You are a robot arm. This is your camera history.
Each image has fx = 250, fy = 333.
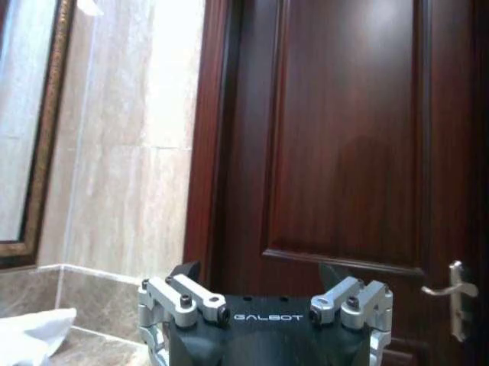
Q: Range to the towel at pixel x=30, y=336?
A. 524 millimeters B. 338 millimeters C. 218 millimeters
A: A
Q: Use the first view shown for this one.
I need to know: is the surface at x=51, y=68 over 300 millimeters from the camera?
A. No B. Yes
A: B
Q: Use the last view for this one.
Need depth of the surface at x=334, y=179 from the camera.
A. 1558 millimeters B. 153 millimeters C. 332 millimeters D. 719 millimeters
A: D
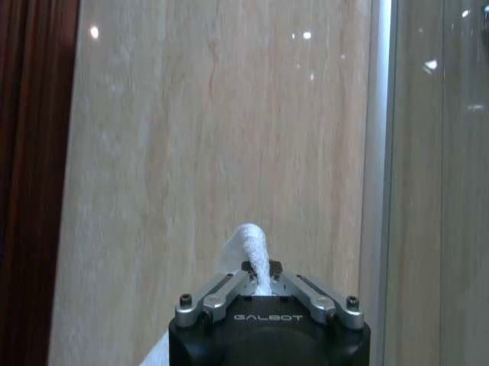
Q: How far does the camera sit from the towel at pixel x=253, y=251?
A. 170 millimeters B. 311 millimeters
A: A
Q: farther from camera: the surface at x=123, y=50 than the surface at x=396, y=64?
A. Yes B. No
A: B
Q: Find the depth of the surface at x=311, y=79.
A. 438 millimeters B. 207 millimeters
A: A
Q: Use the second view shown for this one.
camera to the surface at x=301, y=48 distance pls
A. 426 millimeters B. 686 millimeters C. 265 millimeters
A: A
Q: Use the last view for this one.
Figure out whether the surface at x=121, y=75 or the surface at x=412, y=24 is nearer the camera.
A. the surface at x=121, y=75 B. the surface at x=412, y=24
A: A
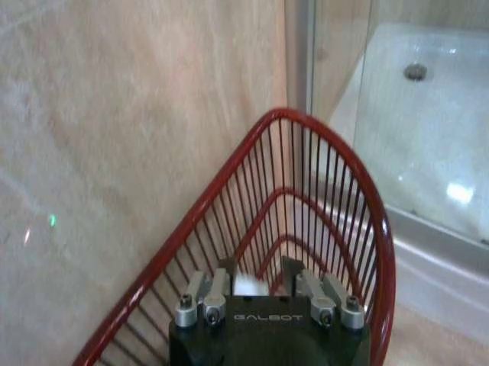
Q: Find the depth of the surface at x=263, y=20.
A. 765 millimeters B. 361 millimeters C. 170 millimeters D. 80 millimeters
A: B
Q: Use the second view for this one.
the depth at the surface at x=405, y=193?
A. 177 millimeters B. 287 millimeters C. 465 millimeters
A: C
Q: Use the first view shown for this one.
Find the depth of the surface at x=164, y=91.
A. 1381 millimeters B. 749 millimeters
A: B
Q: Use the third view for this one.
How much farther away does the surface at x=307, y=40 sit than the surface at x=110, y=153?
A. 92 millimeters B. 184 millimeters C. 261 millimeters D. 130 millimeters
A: B
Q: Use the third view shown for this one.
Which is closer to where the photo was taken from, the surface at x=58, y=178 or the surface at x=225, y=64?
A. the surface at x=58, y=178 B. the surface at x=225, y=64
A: A
